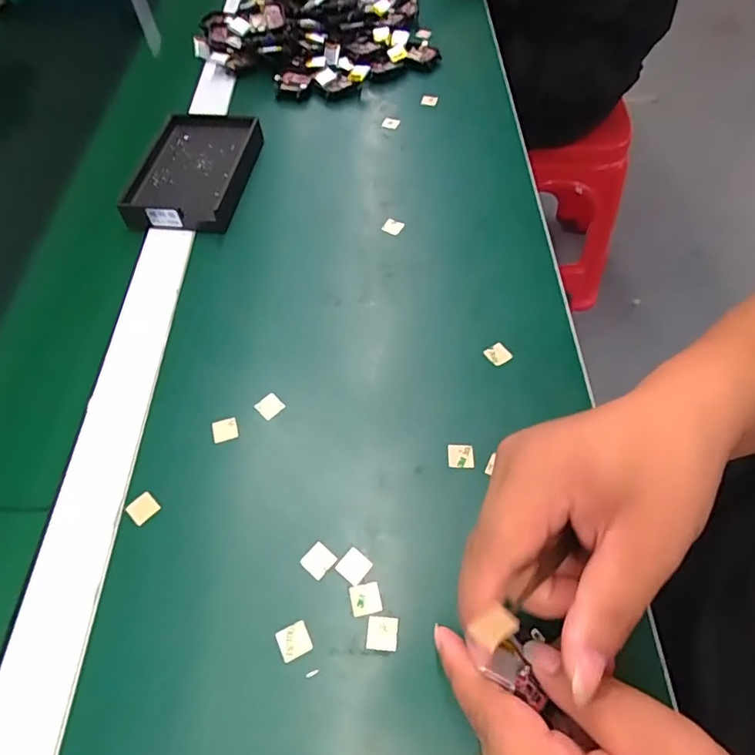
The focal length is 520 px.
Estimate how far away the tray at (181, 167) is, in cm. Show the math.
Edge pixels: (126, 224), (258, 119)
True span ≈ 15.2 cm
Span in the image = √((258 − 126)² + (224 − 119)²) = 169 px
Depth = focal length × true span ÷ span in the image = 520 × 15.2 ÷ 169 = 46.8 cm
